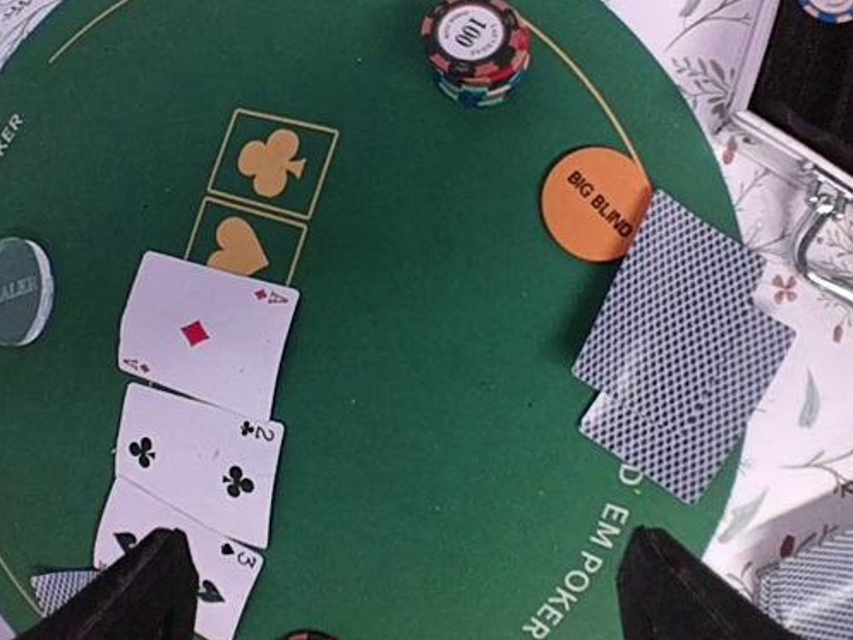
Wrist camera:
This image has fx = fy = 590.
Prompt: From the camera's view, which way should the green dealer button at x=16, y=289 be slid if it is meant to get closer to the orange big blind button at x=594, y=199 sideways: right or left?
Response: Right

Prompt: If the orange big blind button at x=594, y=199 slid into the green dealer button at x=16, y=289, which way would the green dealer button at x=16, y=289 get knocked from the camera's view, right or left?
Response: Left

